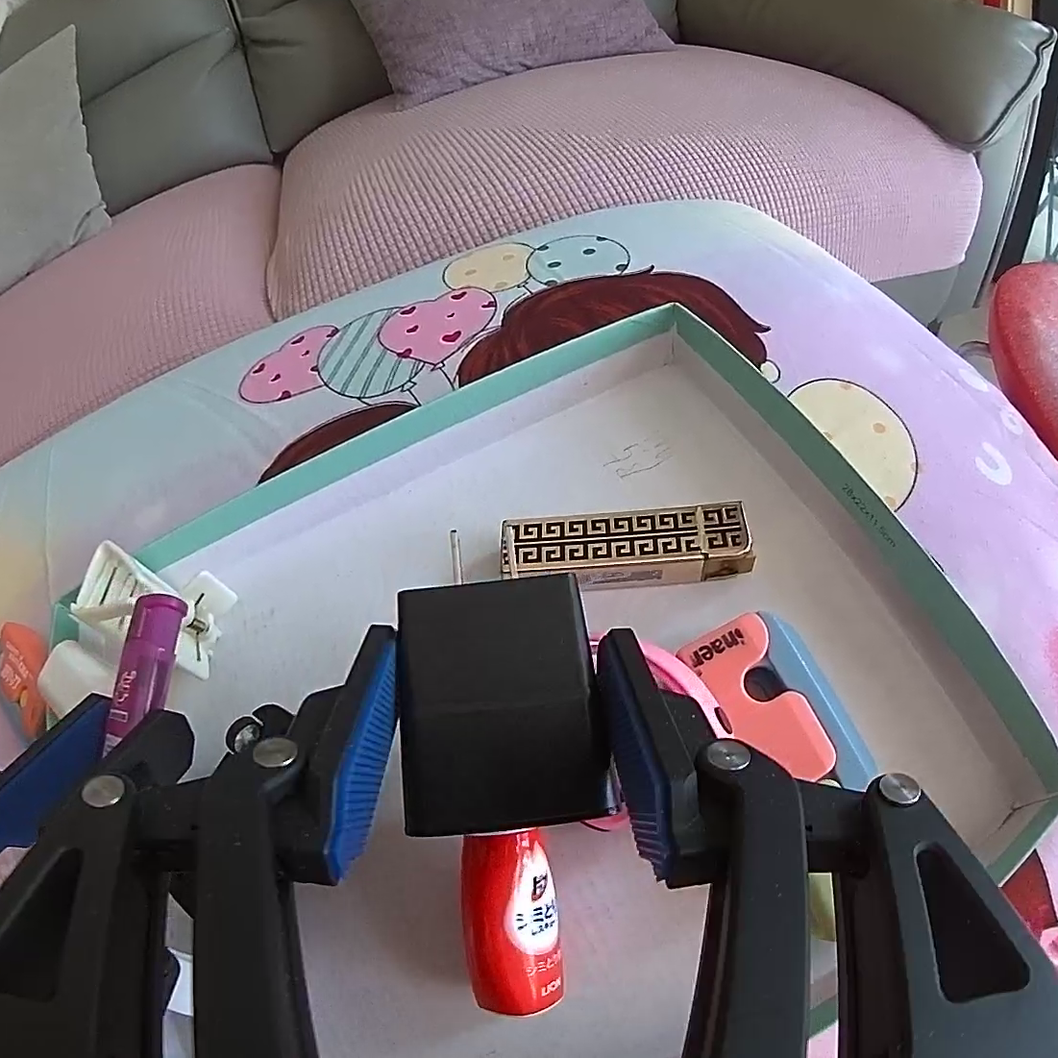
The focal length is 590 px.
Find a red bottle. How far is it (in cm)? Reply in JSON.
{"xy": [517, 923], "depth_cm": 10.3}
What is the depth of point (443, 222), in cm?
41.4
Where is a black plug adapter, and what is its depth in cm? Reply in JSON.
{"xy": [499, 707], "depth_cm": 10.6}
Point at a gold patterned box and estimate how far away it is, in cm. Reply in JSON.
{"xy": [628, 544], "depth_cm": 18.3}
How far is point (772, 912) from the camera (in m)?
0.05
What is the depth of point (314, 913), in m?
0.14
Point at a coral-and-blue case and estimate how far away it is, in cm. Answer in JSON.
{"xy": [767, 674], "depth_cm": 14.3}
